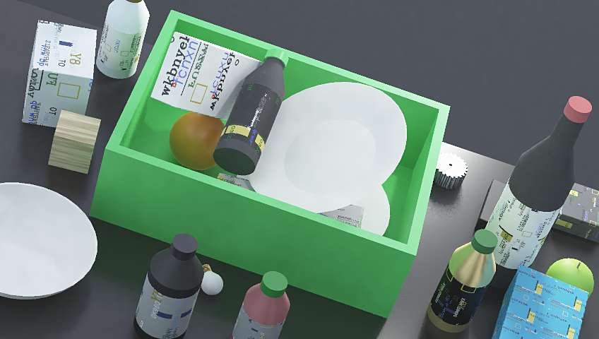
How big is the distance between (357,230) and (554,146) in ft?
0.877

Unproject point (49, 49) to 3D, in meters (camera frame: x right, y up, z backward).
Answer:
(-0.325, 0.156, -2.098)

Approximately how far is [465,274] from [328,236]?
17.7 cm

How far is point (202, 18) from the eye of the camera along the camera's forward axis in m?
3.831

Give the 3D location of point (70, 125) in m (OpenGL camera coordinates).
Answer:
(-0.293, 0.057, -2.071)

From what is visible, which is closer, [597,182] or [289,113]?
[289,113]

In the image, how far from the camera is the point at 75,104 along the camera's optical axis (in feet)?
6.919

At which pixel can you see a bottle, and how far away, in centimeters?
(252, 116), 203.0 centimeters

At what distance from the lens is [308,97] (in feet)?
6.951

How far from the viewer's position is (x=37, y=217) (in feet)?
6.540

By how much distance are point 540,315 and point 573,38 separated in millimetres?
2233

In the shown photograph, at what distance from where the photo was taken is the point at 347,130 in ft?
6.842

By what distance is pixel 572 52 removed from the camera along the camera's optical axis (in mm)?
4116

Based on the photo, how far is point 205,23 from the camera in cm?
218.0

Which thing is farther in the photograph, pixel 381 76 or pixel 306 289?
pixel 381 76

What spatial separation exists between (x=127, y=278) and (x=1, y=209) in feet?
0.579

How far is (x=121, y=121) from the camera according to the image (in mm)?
2002

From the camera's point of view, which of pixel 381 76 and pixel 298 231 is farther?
pixel 381 76
